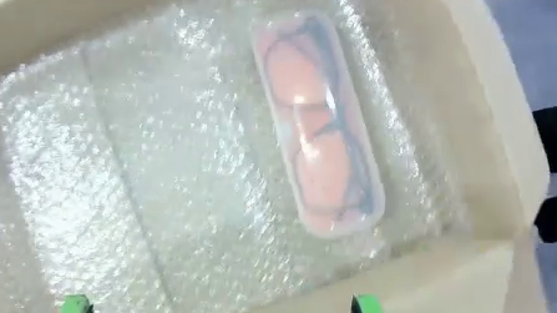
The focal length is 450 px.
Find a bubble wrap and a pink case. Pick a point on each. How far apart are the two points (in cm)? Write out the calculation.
Bubble wrap: pixel (131, 177), depth ≈ 32.3 cm
Pink case: pixel (327, 152), depth ≈ 30.1 cm
Offset across the image ≈ 14.0 cm
Depth offset = 32.3 - 30.1 = 2.2 cm
Total distance = sqrt(offset across the image^2 + depth offset^2) = sqrt(14.0^2 + 2.2^2) = 14.2 cm
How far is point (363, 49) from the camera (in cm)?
31.3
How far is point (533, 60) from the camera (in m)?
1.220
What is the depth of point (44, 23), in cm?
27.7
